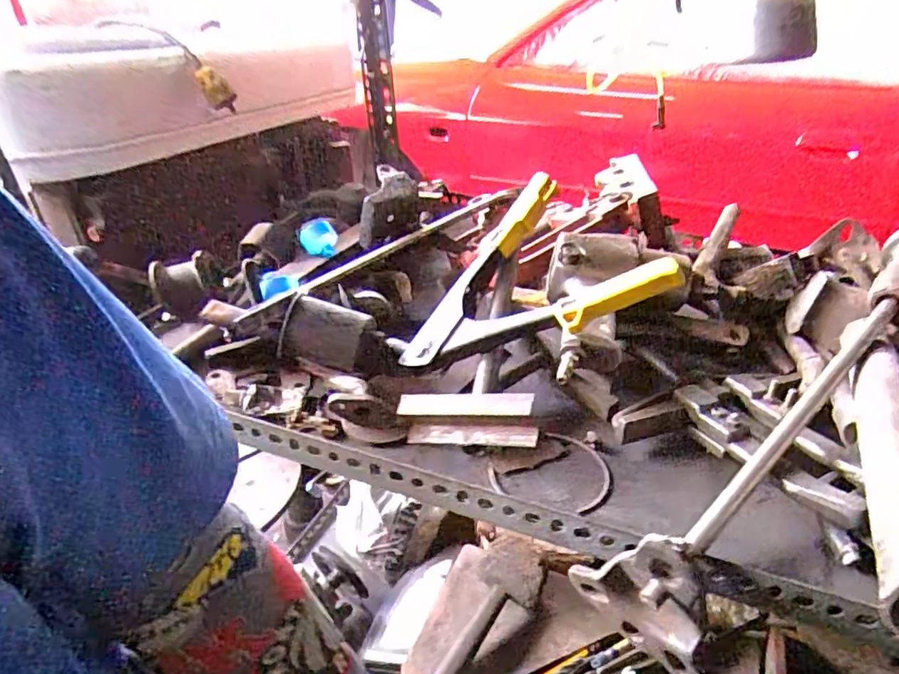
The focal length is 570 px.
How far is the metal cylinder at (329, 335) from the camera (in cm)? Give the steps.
Endpoints: (283, 324), (368, 348)
Real span ≈ 8.4 cm
Span in the image = √((368 − 283)² + (348 − 324)²) = 88 px
Distance from the camera = focal length × real span ÷ span in the image = 570 × 8.4 ÷ 88 = 54.4 cm
